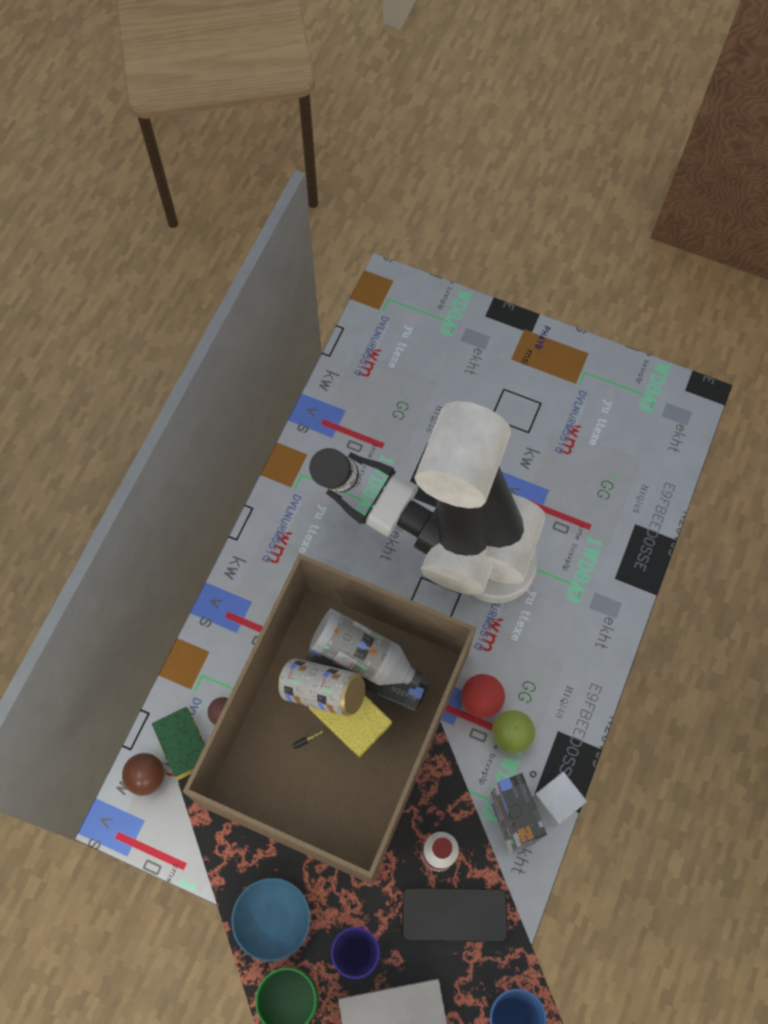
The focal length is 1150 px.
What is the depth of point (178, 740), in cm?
182.8
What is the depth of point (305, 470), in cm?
203.8
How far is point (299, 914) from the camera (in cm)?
175.8
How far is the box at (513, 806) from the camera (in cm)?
159.4
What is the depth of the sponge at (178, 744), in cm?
184.0
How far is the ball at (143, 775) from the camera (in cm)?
175.2
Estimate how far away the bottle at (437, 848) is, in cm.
172.5
